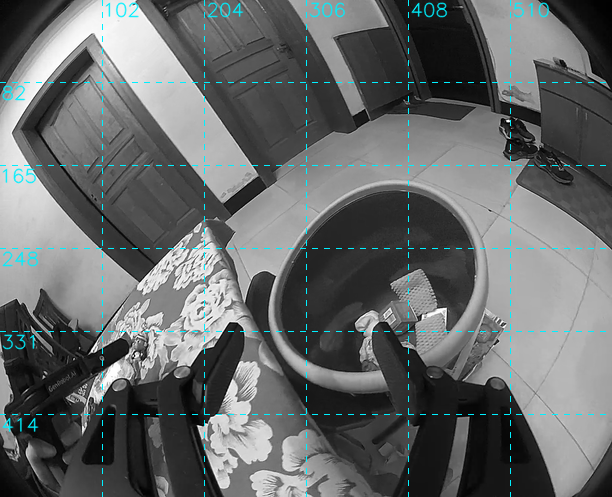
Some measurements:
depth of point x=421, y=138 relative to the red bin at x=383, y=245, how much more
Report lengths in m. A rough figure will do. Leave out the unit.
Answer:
1.0
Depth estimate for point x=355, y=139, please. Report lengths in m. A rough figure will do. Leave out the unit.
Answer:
1.7
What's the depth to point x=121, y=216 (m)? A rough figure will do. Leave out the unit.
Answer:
1.5
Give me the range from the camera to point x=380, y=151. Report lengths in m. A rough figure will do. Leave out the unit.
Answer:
1.4
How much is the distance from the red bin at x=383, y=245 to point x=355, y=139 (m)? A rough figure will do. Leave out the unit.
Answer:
1.7
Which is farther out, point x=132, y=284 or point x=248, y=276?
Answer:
point x=132, y=284
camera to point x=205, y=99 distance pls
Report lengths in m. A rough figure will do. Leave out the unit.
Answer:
1.2
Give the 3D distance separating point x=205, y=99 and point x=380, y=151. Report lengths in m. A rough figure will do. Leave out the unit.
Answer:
1.3
